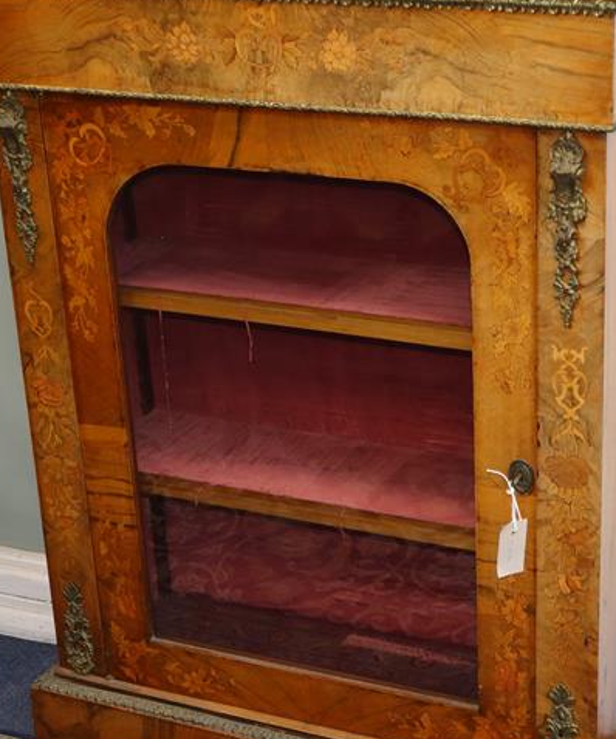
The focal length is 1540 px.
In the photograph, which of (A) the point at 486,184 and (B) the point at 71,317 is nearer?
(A) the point at 486,184

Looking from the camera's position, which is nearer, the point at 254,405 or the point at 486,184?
the point at 486,184

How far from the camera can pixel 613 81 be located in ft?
4.27

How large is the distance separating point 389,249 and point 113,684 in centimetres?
64

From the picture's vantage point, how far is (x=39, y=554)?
7.18 ft

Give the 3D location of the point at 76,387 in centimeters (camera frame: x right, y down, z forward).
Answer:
(-25, 2, 168)

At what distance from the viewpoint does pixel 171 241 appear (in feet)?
5.26

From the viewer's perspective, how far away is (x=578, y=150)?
1336 mm

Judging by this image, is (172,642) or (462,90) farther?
(172,642)

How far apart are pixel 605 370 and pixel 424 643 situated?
15.2 inches

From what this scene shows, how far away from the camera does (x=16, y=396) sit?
2124 millimetres

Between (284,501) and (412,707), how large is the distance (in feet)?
0.84

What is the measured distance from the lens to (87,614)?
177cm

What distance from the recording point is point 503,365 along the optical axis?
1.45m

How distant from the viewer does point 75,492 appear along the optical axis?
1724 mm

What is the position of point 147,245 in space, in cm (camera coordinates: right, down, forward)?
(-17, -13, 161)

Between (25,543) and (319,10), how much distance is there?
1078 millimetres

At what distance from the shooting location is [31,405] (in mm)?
1714

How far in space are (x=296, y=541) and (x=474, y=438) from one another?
269 millimetres

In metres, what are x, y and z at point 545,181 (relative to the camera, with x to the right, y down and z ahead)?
(0.21, -0.17, 1.37)

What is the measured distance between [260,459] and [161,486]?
118 mm
